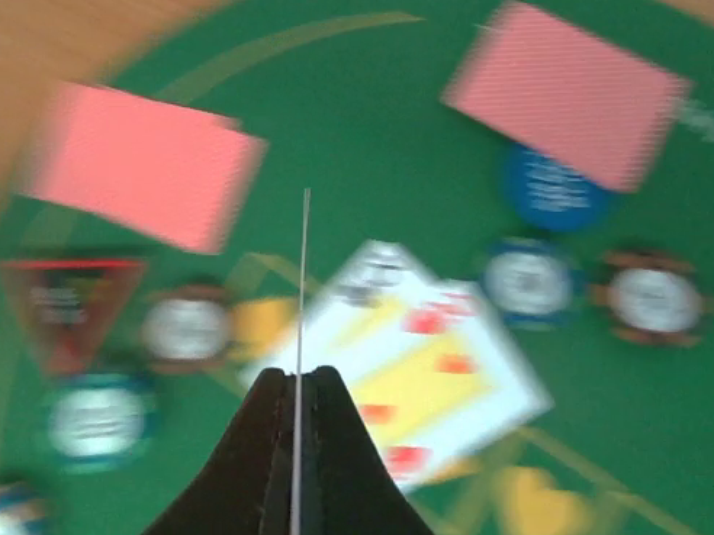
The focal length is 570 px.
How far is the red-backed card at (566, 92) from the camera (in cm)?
26.9
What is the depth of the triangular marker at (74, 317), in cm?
25.8
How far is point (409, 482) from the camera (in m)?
0.24
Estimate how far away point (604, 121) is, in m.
0.27
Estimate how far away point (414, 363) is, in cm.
25.3
